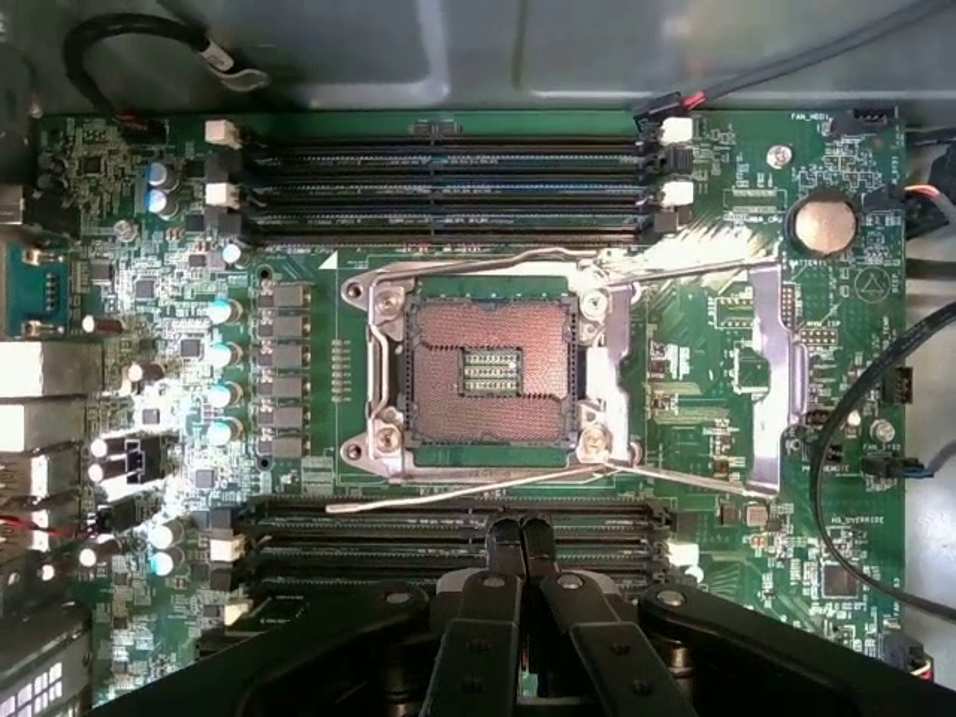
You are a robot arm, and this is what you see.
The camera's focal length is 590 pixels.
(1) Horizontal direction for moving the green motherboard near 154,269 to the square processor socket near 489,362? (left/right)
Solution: right
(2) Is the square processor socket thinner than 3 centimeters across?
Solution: no
